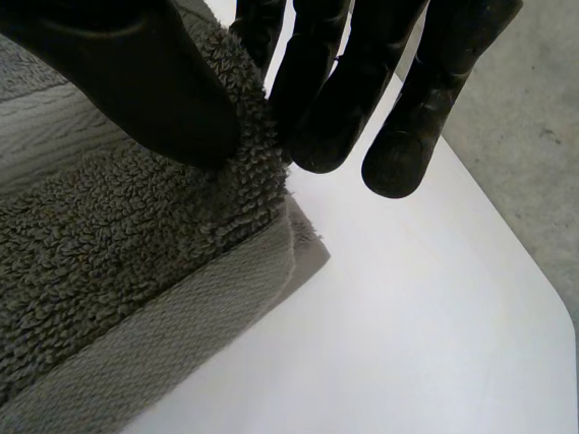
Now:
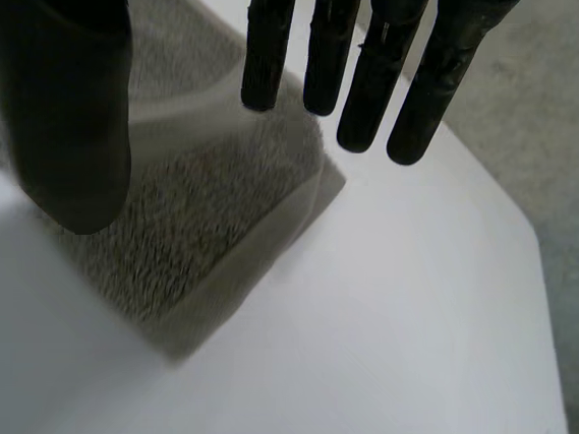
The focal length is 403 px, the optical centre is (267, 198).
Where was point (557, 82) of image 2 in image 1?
out of view
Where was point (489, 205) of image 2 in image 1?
[532, 389]
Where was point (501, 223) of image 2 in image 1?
[542, 416]
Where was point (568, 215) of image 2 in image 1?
out of view
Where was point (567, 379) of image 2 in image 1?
out of view
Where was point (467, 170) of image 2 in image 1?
[513, 337]
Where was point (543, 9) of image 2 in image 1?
out of view
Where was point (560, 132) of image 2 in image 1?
out of view
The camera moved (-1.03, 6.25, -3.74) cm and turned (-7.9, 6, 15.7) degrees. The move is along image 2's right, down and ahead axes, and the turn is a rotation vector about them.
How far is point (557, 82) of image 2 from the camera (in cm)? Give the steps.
Match in image 1: out of view, so can't triangulate
Estimated depth: about 55.4 cm
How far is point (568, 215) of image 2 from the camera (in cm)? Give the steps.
Match in image 1: out of view, so can't triangulate
Estimated depth: about 61.8 cm
